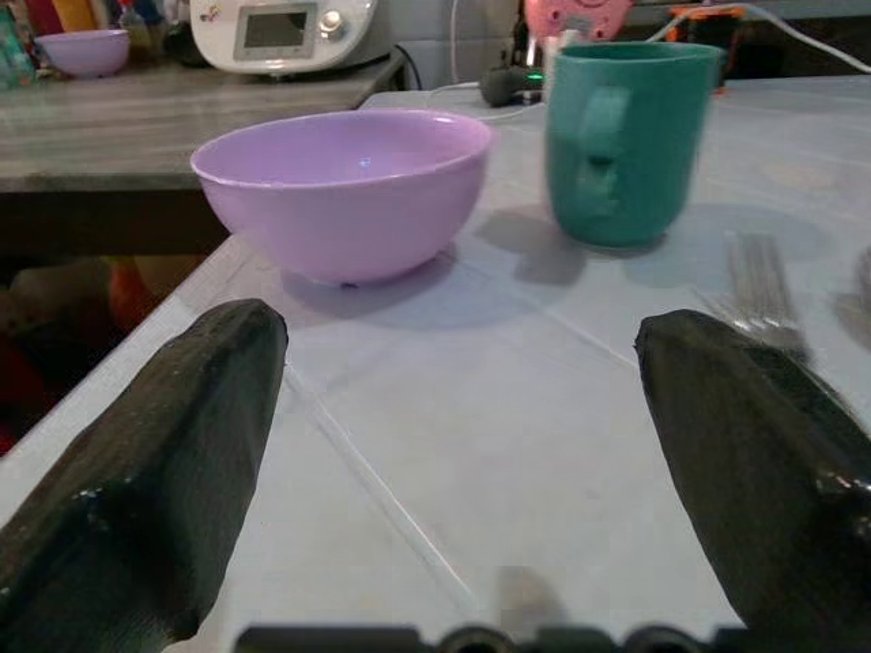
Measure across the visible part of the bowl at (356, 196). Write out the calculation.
True size ≈ 12.2 cm
Endpoints: (214, 209), (481, 186)
Size in pixels = sqrt((481 - 214)^2 + (209 - 186)^2) = 268 px
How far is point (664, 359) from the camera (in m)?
0.09
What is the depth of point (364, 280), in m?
0.27
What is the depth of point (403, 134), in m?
0.33
